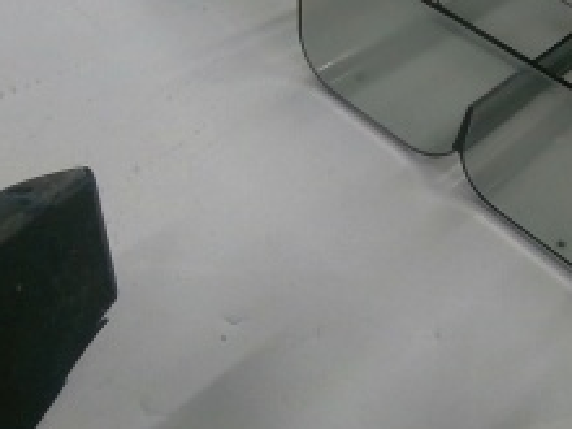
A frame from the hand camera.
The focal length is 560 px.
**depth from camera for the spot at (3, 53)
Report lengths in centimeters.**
17.8cm

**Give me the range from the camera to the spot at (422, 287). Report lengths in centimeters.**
12.9cm

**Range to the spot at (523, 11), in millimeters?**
199mm

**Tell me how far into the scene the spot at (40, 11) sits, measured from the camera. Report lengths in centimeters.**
19.1cm

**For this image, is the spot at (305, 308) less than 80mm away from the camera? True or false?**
false

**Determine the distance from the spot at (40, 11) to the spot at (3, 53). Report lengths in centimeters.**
2.2cm

